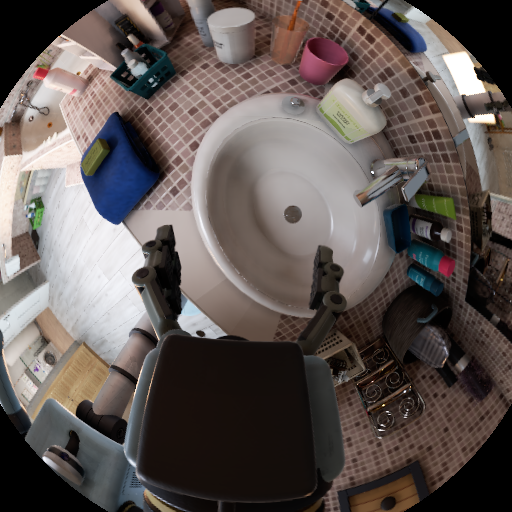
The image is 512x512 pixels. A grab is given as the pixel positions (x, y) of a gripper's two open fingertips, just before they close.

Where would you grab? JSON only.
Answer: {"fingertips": [[207, 31], [258, 25]]}

